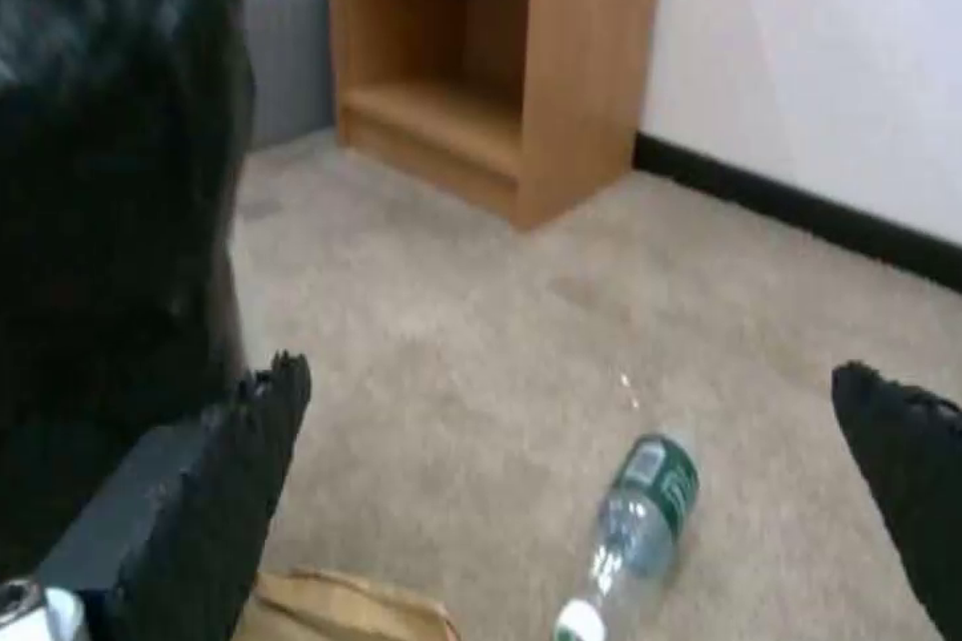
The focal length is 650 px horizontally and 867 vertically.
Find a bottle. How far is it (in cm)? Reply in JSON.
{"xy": [631, 540], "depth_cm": 45.6}
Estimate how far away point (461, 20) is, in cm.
121.4
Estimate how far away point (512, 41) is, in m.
1.169
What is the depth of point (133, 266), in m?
0.175
